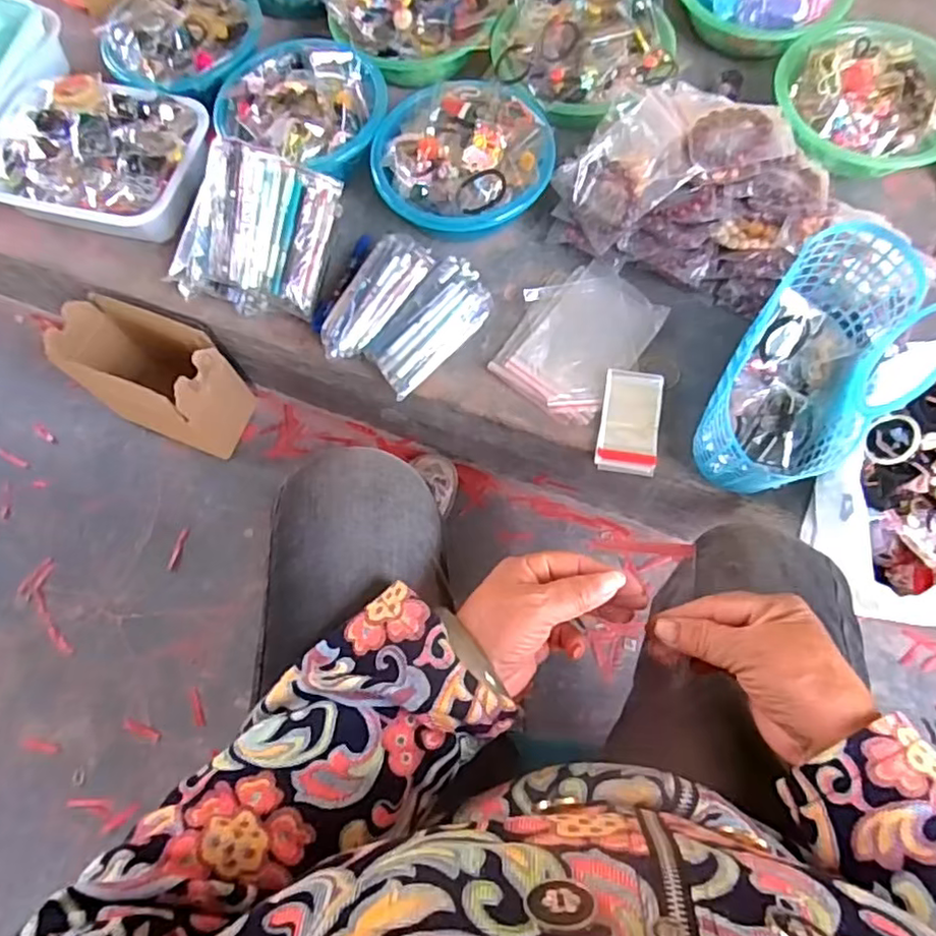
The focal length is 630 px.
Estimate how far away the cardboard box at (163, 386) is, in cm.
89.1
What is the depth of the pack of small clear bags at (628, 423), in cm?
73.0
